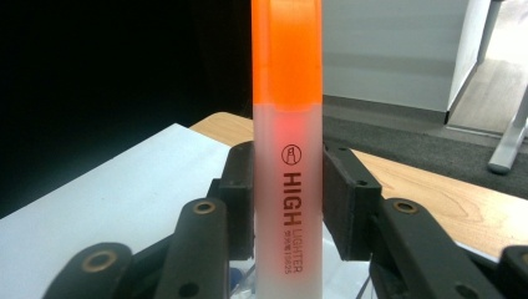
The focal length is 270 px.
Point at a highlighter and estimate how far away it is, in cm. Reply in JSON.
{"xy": [284, 19], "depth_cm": 8.7}
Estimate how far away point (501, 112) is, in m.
1.328
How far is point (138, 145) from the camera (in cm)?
45.6
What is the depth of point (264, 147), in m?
0.093
